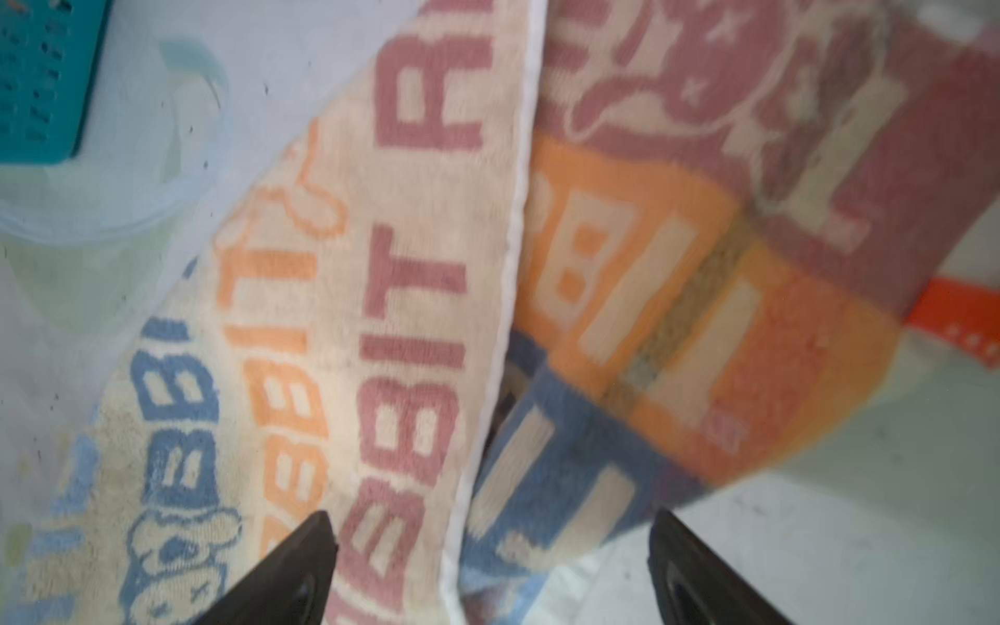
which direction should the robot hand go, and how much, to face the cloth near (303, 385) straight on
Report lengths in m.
0.075 meters to the left; 0.004 meters up.
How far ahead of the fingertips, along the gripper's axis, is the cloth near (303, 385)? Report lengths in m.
0.058 meters.
